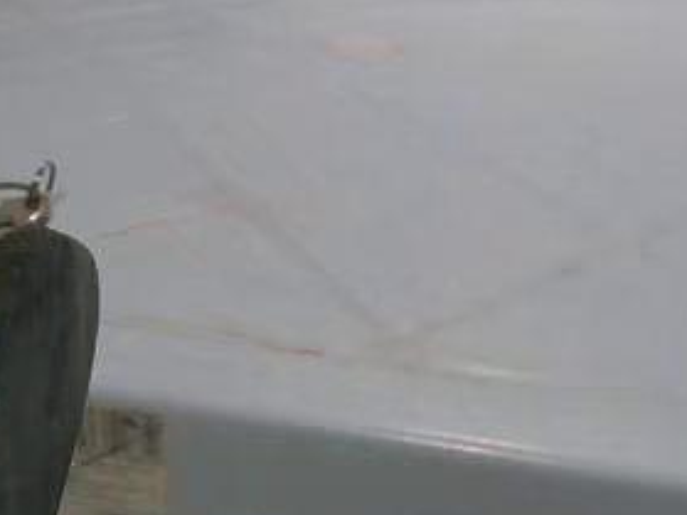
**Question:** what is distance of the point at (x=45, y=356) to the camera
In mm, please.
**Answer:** 85 millimetres

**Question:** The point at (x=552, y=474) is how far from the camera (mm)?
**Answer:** 238 millimetres

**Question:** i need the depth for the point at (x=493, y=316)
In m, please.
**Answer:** 0.301 metres

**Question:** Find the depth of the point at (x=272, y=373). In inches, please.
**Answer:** 10.5 inches

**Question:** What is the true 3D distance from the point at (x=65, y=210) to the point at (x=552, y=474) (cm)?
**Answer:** 20.2 centimetres

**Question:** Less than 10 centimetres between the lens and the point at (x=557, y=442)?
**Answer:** no

